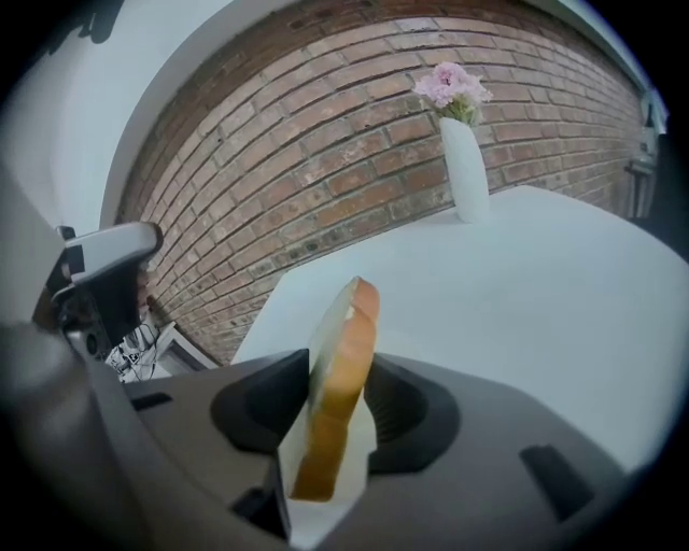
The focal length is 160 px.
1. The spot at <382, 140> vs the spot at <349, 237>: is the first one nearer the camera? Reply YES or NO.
YES.
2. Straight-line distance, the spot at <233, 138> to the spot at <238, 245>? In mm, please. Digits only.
311
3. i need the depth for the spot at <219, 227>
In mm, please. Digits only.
430
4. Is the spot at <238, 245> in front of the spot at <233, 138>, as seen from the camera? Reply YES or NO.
NO.
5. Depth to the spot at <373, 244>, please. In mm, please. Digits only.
380
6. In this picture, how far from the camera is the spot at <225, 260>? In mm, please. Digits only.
493
